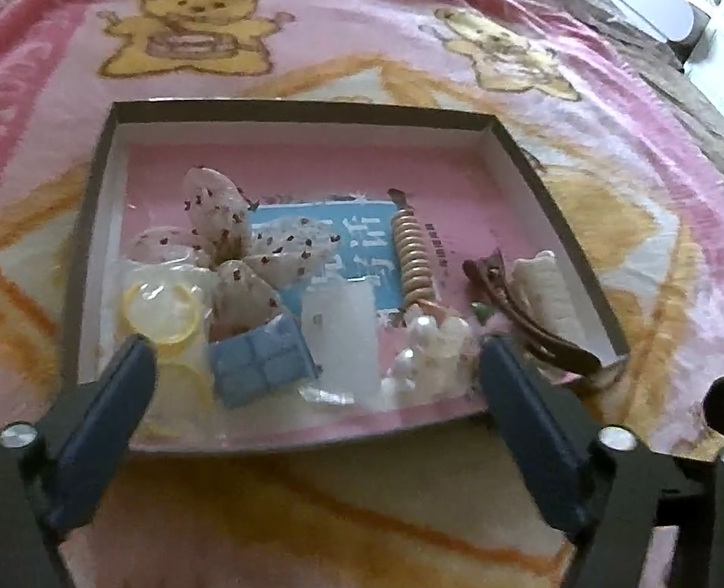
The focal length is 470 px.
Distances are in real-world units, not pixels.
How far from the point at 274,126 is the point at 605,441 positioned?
0.985ft

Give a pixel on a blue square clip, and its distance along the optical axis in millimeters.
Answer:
[259,355], 204 millimeters

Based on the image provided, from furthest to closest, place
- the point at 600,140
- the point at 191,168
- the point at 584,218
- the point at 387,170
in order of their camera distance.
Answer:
the point at 600,140
the point at 584,218
the point at 387,170
the point at 191,168

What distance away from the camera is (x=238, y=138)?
0.311 meters

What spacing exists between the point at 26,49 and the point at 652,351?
0.611m

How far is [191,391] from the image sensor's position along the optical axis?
0.644 feet

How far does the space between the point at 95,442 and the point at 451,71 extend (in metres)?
0.487

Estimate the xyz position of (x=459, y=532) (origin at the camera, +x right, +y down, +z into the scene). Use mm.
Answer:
(51, 121, 212)

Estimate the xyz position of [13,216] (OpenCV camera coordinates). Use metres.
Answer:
(-0.223, -0.042, 0.239)

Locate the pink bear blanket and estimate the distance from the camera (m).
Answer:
(316, 535), 0.196 m

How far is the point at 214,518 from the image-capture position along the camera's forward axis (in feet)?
0.618

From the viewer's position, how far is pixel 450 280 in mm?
297

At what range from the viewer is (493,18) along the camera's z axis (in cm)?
59.8

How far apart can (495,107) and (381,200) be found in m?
0.209

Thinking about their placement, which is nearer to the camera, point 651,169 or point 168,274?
point 168,274

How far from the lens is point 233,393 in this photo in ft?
0.667

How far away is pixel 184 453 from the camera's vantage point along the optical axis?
0.169 metres

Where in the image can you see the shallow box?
(519, 199)

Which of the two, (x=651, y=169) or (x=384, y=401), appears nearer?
(x=384, y=401)

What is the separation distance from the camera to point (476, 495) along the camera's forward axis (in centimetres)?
22.6

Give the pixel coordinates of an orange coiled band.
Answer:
(412, 260)
